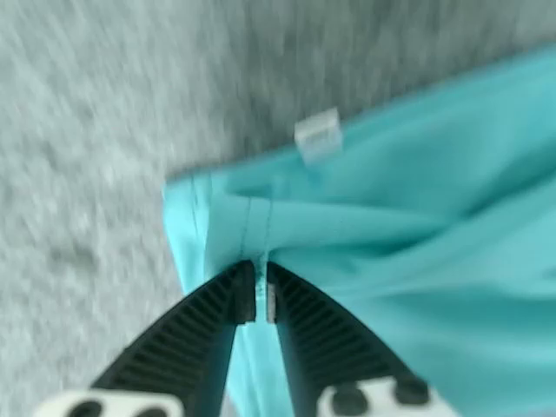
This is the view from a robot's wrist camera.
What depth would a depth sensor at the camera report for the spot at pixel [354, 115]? 132 millimetres
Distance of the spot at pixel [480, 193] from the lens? 134 millimetres
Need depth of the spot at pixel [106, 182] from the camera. 139 millimetres
